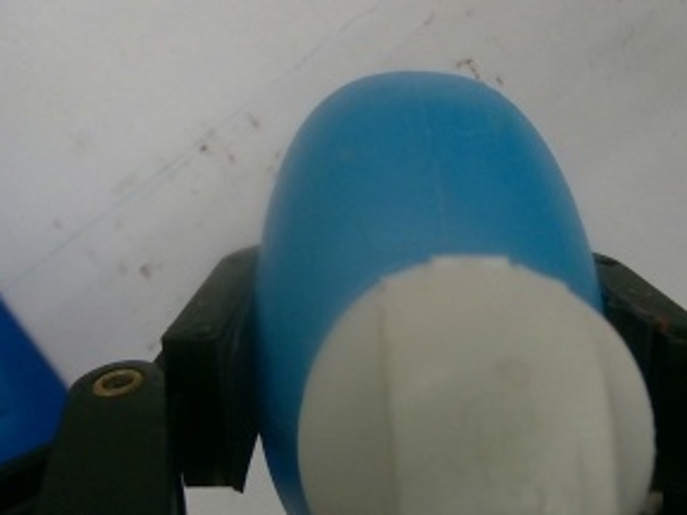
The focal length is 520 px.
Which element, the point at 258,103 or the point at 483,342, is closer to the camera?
the point at 483,342

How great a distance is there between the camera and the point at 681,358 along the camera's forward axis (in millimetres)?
70

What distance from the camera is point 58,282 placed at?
300 mm

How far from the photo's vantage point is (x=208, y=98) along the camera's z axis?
294 millimetres

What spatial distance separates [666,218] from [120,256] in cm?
30.6

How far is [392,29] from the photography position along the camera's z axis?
287 mm

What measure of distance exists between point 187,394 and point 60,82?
292 mm

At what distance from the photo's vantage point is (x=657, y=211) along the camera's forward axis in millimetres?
277

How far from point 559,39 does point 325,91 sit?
134 mm

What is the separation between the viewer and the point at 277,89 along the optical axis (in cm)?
29.1

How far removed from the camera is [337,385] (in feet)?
0.195

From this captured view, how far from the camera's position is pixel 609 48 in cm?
27.9

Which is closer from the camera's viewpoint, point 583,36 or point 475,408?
point 475,408

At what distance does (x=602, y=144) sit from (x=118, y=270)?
0.280 meters

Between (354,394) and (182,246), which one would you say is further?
(182,246)

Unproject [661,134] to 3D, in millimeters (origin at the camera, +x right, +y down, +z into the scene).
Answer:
(177, -68, 277)

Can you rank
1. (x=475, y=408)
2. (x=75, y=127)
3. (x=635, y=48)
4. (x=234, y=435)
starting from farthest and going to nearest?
(x=75, y=127), (x=635, y=48), (x=234, y=435), (x=475, y=408)

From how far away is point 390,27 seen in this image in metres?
0.287

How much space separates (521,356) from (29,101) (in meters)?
0.333

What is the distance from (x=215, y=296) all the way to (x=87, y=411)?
0.086 feet

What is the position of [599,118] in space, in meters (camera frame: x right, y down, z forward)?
(0.143, -0.077, 0.279)

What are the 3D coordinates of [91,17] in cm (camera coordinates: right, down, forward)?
(-14.4, -13.8, 30.0)

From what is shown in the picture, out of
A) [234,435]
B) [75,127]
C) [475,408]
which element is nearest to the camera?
[475,408]
